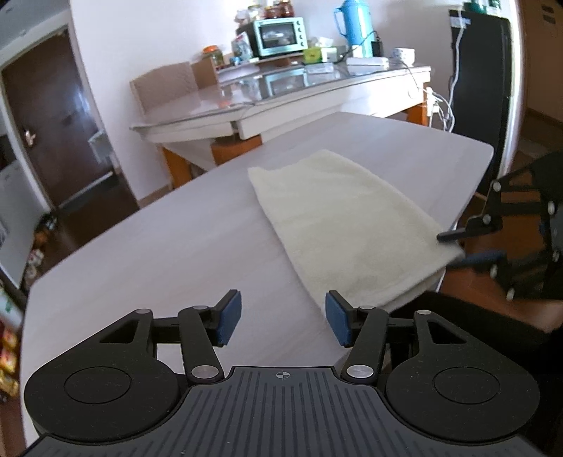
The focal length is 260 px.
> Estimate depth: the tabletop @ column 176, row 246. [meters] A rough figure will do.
0.30 m
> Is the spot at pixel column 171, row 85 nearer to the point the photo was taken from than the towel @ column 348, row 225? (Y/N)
N
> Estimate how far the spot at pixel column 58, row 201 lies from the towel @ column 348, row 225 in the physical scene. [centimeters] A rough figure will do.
351 cm
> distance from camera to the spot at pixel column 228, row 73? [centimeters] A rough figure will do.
162 cm
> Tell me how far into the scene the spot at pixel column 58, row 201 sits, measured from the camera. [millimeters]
2339 mm
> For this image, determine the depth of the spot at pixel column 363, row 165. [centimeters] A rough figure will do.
37 cm
